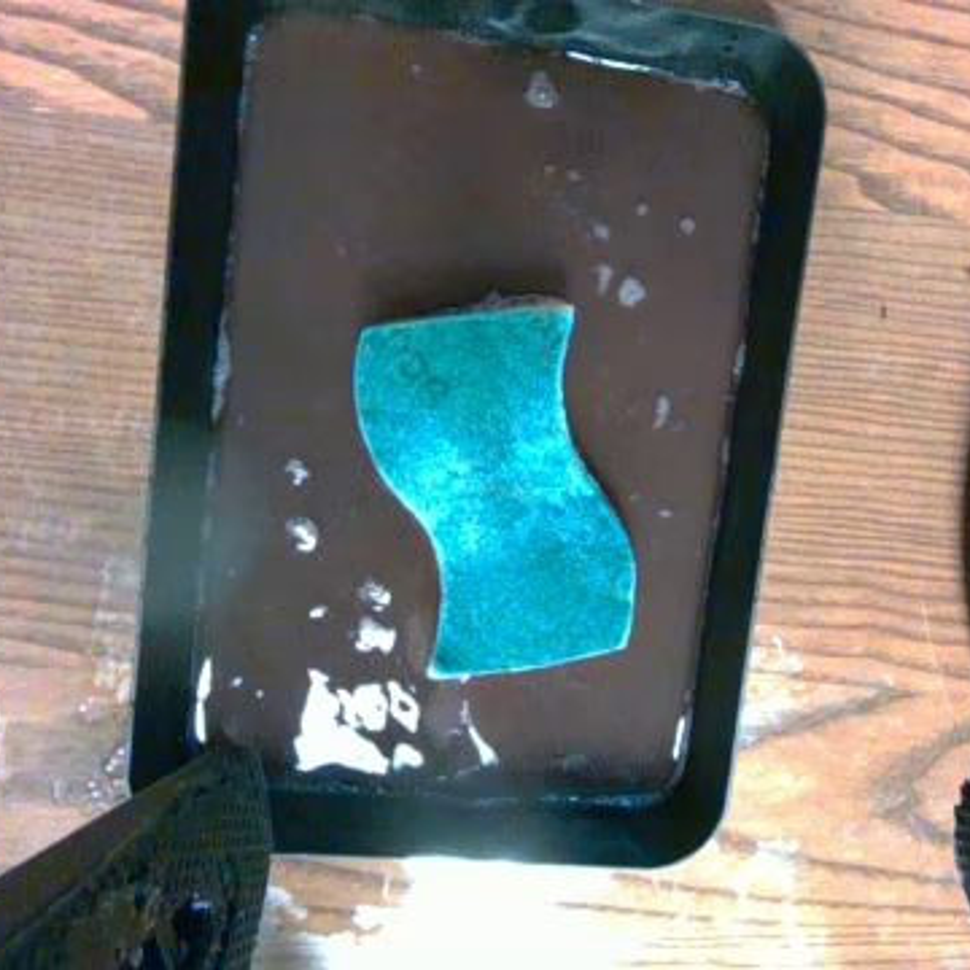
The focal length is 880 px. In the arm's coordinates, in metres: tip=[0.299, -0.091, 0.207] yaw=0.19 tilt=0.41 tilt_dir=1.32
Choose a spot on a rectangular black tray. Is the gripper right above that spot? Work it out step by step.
Rectangular black tray: pixel (179, 405)
Where the gripper would land: (502, 537)
Gap right in the picture ≈ -0.098 m
Gap up in the picture ≈ 0.042 m
Picture right, in the arm's axes = (cos(yaw), sin(yaw)) = (cos(0.19), sin(0.19)) = (0.982, 0.189)
Picture up, in the arm's axes = (-sin(yaw), cos(yaw)) = (-0.189, 0.982)
Move = gap right × picture right + gap up × picture up = -0.098 × (0.982, 0.189) + 0.042 × (-0.189, 0.982) = (-0.104, 0.023) m
Target = tip + move = (0.299, -0.091) + (-0.104, 0.023) = (0.195, -0.068) m
Distance to move = √((-0.104)² + 0.023²) = 0.107 m
Lined up (within 0.02 m)? 0.107 ≥ 0.02, so no
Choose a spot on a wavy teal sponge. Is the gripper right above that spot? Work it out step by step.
Wavy teal sponge: pixel (497, 486)
Where the gripper would land: (502, 537)
Gap right in the picture ≈ -0.002 m
Gap up in the picture ≈ 0.018 m
Picture right, in the arm's axes = (cos(yaw), sin(yaw)) = (cos(0.19), sin(0.19)) = (0.982, 0.189)
Picture up, in the arm's axes = (-sin(yaw), cos(yaw)) = (-0.189, 0.982)
Move = gap right × picture right + gap up × picture up = -0.002 × (0.982, 0.189) + 0.018 × (-0.189, 0.982) = (-0.005, 0.017) m
Target = tip + move = (0.299, -0.091) + (-0.005, 0.017) = (0.294, -0.074) m
Distance to move = √((-0.005)² + 0.017²) = 0.018 m
Lined up (within 0.02 m)? 0.018 < 0.02, so yes
